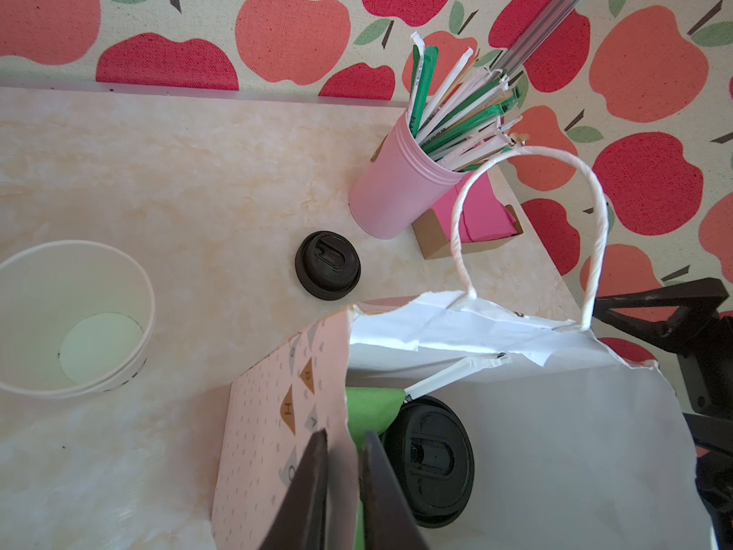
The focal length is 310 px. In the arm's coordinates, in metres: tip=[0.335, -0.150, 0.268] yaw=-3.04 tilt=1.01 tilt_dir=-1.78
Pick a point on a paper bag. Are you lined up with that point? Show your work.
Paper bag: at (272, 428)
Spot straight below the gripper: (345, 443)
Offset right in the picture ~ -0.009 m
Offset up in the picture ~ 0.005 m
Picture right, in the arm's axes = (cos(yaw), sin(yaw)) = (cos(-3.04), sin(-3.04)) = (-0.995, -0.101)
Picture up, in the arm's axes = (-sin(yaw), cos(yaw)) = (0.101, -0.995)
Move = offset right * picture right + offset up * picture up = -0.009 * (-0.995, -0.101) + 0.005 * (0.101, -0.995) = (0.009, -0.004) m
Goal = tip + move = (0.335, -0.150) + (0.009, -0.004) = (0.344, -0.154) m
Distance to move = sqrt(0.009**2 + (-0.004)**2) = 0.010 m
Lined up (within 0.02 m)? 0.010 < 0.02, so yes
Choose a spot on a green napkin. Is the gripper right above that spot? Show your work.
Green napkin: at (371, 409)
Spot straight below the gripper: (345, 443)
Offset right in the picture ~ 0.075 m
Offset up in the picture ~ 0.017 m
Picture right, in the arm's axes = (cos(yaw), sin(yaw)) = (cos(-3.04), sin(-3.04)) = (-0.995, -0.101)
Picture up, in the arm's axes = (-sin(yaw), cos(yaw)) = (0.101, -0.995)
Move = offset right * picture right + offset up * picture up = 0.075 * (-0.995, -0.101) + 0.017 * (0.101, -0.995) = (-0.073, -0.024) m
Goal = tip + move = (0.335, -0.150) + (-0.073, -0.024) = (0.262, -0.174) m
Distance to move = sqrt((-0.073)**2 + (-0.024)**2) = 0.077 m
Lined up (within 0.02 m)? 0.077 >= 0.02, so no
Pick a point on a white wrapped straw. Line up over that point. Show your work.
White wrapped straw: at (458, 371)
Spot straight below the gripper: (345, 443)
Offset right in the picture ~ 0.122 m
Offset up in the picture ~ 0.039 m
Picture right, in the arm's axes = (cos(yaw), sin(yaw)) = (cos(-3.04), sin(-3.04)) = (-0.995, -0.101)
Picture up, in the arm's axes = (-sin(yaw), cos(yaw)) = (0.101, -0.995)
Move = offset right * picture right + offset up * picture up = 0.122 * (-0.995, -0.101) + 0.039 * (0.101, -0.995) = (-0.117, -0.051) m
Goal = tip + move = (0.335, -0.150) + (-0.117, -0.051) = (0.218, -0.201) m
Distance to move = sqrt((-0.117)**2 + (-0.051)**2) = 0.128 m
Lined up to begin with (within 0.02 m)? 0.128 >= 0.02, so no
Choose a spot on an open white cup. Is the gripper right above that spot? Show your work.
Open white cup: at (58, 319)
Spot straight below the gripper: (345, 443)
Offset right in the picture ~ -0.150 m
Offset up in the picture ~ 0.079 m
Picture right, in the arm's axes = (cos(yaw), sin(yaw)) = (cos(-3.04), sin(-3.04)) = (-0.995, -0.101)
Picture up, in the arm's axes = (-sin(yaw), cos(yaw)) = (0.101, -0.995)
Move = offset right * picture right + offset up * picture up = -0.150 * (-0.995, -0.101) + 0.079 * (0.101, -0.995) = (0.157, -0.063) m
Goal = tip + move = (0.335, -0.150) + (0.157, -0.063) = (0.492, -0.213) m
Distance to move = sqrt(0.157**2 + (-0.063)**2) = 0.169 m
Lined up (within 0.02 m)? 0.169 >= 0.02, so no
